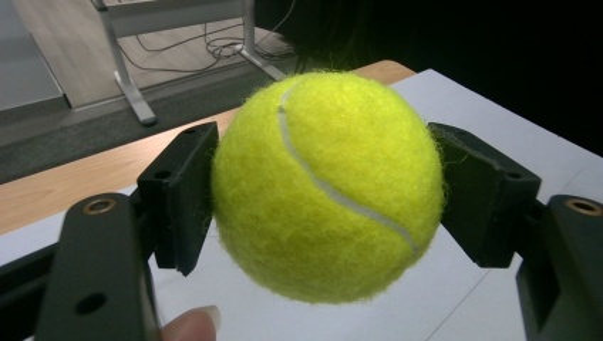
> How wide is the tennis ball where the fingers would close on it?
a) 4 cm
b) 7 cm
b
